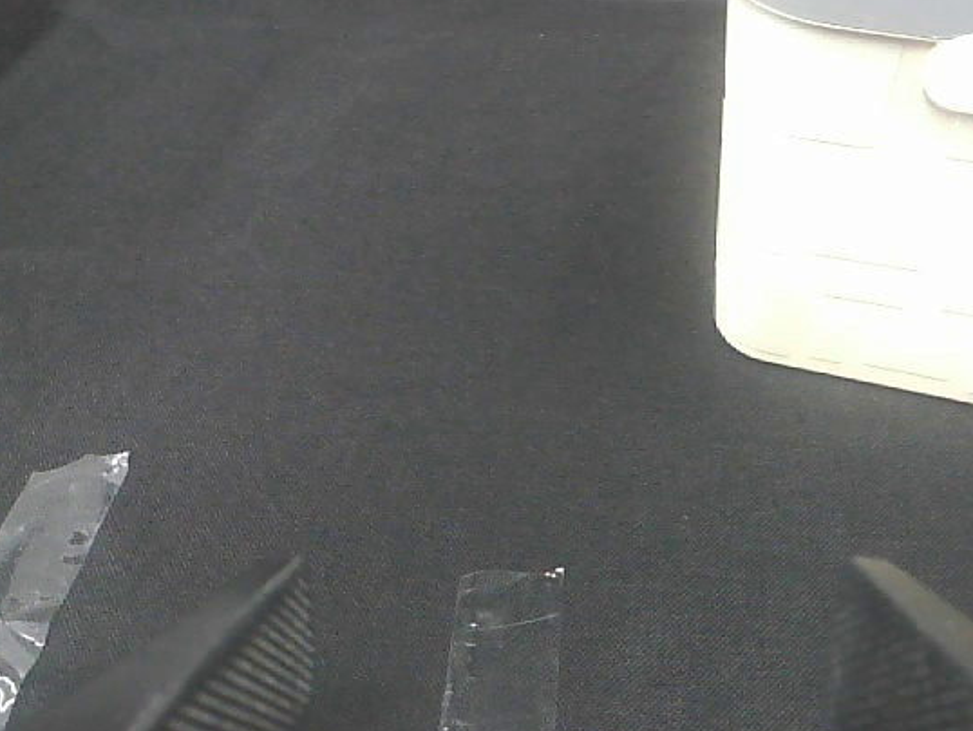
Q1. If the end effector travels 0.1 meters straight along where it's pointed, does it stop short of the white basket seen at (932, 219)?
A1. yes

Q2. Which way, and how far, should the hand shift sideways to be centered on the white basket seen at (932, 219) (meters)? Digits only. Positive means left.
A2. -0.148

